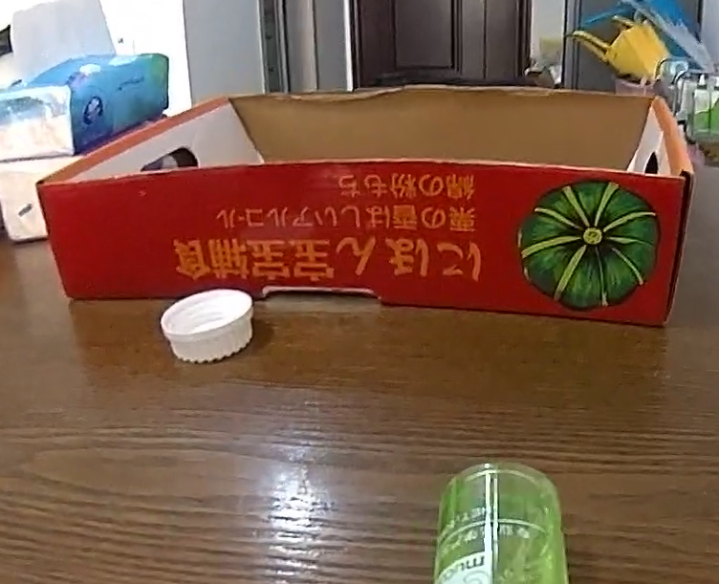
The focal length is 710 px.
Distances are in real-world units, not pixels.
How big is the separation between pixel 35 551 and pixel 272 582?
8.6 centimetres

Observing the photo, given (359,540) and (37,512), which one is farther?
(37,512)

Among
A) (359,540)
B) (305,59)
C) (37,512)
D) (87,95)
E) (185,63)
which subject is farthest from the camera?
(305,59)

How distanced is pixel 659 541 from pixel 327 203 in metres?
0.20

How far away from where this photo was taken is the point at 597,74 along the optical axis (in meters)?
2.75

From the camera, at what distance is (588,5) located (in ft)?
8.82

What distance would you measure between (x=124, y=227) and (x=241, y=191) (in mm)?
73

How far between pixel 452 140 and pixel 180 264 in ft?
0.79

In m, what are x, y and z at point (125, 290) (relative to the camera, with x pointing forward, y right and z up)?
(0.374, -0.127, 0.006)

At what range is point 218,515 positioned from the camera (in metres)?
0.21

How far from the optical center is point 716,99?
166.5 cm

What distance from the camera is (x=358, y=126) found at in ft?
1.75

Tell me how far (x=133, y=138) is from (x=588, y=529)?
37.5 cm

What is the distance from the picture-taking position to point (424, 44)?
456.7 cm

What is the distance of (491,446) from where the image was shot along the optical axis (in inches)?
8.99

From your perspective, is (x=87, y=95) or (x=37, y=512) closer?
(x=37, y=512)

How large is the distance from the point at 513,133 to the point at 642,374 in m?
0.28

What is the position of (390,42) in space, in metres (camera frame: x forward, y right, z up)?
(4.613, 0.143, 1.693)

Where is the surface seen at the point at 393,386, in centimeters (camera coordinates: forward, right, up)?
(26.8, 1.3, -3.6)

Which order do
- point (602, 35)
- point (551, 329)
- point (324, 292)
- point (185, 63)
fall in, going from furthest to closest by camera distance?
point (185, 63), point (602, 35), point (324, 292), point (551, 329)

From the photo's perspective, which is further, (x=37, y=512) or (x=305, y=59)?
(x=305, y=59)

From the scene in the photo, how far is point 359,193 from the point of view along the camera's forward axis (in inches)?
12.12

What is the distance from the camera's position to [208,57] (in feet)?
9.52
